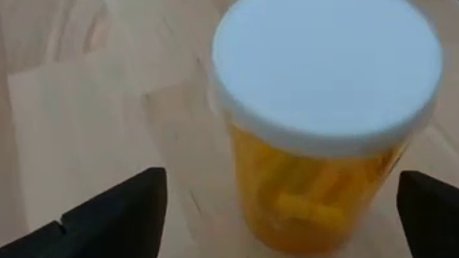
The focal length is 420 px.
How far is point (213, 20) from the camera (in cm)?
19.5
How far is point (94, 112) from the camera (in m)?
0.162
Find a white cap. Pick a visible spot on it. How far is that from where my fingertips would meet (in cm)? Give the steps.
Where the fingertips would meet: at (291, 194), depth: about 11.0 cm
White cap: at (329, 55), depth: about 8.3 cm
Ahead = object depth - fingertip depth = 8.3 - 11.0 = -2.7 cm
Right of the fingertips: about 0.5 cm
Down from the fingertips: about -3.2 cm
Distance = sqrt(ahead^2 + right^2 + down^2) = sqrt((-2.7)^2 + 0.5^2 + (-3.2)^2) = 4.2 cm
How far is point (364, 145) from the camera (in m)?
0.075
